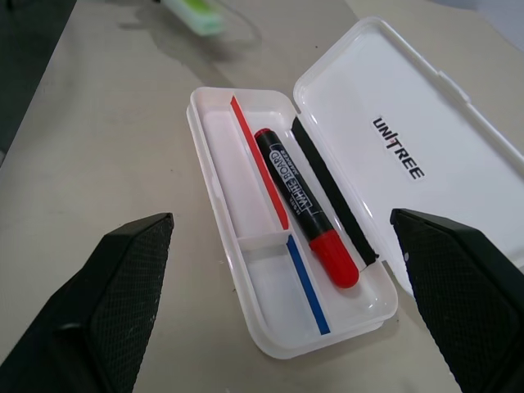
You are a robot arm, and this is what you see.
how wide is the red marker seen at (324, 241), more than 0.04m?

no

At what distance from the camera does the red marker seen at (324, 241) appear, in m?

0.197m

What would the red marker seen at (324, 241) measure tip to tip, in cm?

12.9cm

